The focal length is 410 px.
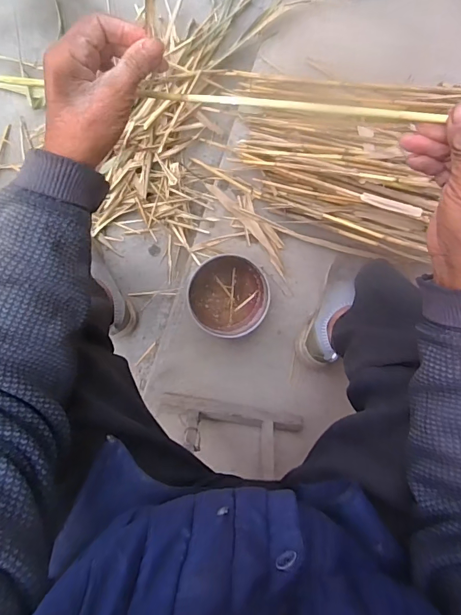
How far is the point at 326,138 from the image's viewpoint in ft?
2.26

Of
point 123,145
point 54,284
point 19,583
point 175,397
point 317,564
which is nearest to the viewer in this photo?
point 19,583

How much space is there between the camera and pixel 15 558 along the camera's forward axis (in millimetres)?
263

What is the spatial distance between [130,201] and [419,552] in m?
0.74

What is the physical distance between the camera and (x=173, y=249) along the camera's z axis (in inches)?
34.83

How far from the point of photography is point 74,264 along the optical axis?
344 millimetres

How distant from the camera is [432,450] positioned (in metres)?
0.36

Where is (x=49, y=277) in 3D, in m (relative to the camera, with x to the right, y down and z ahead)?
(-0.147, -0.027, 0.329)

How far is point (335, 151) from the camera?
67.8 cm

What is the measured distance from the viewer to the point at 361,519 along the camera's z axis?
1.393ft

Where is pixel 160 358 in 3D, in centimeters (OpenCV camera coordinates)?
(-15.0, 10.0, 88.7)

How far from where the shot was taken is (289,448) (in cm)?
91.1

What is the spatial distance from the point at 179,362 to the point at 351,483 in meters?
0.51

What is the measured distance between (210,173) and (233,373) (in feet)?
1.41

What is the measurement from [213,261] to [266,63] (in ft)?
1.42

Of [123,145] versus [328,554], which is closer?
[328,554]

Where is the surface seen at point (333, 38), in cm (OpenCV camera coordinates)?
(22.1, -57.7, 79.6)

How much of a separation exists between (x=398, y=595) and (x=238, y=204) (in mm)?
674

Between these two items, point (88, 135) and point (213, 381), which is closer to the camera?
point (88, 135)

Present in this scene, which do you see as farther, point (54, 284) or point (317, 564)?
point (54, 284)

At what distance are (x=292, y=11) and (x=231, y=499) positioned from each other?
89.2cm

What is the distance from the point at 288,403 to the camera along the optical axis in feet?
3.01

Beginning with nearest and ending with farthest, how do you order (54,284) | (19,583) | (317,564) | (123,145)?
(19,583), (317,564), (54,284), (123,145)
